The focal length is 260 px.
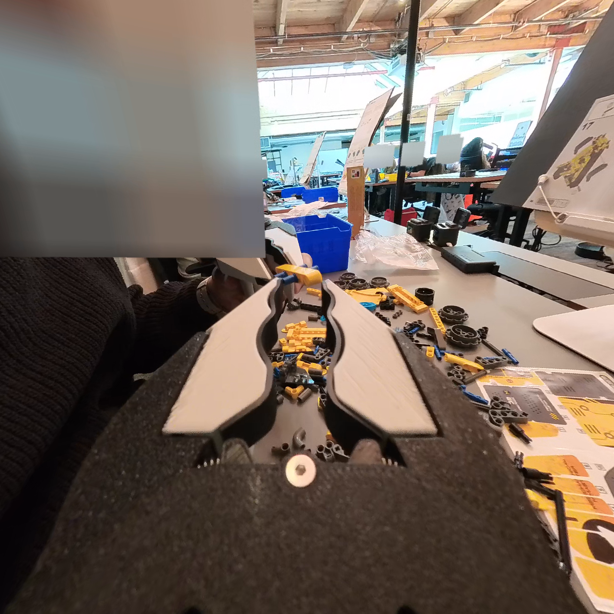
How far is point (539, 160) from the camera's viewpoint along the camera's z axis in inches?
14.20

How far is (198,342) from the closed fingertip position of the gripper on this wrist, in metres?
0.078

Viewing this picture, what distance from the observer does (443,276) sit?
524mm

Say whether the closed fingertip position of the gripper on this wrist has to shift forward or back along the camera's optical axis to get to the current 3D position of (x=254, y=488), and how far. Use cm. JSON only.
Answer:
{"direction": "back", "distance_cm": 10.3}

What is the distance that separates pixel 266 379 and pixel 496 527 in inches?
2.29

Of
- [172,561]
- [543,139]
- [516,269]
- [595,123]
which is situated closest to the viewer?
[172,561]

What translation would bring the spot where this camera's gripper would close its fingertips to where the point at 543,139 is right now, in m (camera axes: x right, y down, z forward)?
(0.335, -0.223, 0.212)

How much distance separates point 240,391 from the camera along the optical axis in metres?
0.073

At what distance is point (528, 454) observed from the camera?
0.203 m

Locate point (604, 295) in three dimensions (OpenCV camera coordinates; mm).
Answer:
(467, -18, 404)

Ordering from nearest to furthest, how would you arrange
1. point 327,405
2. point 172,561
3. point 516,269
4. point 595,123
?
point 172,561 → point 327,405 → point 595,123 → point 516,269

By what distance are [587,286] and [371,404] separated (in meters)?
0.591

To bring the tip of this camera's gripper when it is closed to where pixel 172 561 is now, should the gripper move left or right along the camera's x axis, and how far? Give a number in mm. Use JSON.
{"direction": "left", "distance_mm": 21}

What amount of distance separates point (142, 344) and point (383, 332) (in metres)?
0.362

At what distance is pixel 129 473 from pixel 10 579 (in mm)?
232

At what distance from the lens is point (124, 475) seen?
0.179ft

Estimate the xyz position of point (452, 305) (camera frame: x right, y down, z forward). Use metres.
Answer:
(0.237, -0.003, 0.419)

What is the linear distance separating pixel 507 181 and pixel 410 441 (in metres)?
0.505

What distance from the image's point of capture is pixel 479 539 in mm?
43

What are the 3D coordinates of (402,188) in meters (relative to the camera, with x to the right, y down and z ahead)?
(0.598, -0.742, 1.608)

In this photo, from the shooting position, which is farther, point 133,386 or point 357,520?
point 133,386

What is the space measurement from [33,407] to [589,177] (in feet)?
1.827

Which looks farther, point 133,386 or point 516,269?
point 516,269

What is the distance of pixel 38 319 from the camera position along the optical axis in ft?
0.659

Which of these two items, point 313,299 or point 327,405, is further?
point 313,299

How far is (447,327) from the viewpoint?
1.201ft

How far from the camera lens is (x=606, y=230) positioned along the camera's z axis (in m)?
0.242
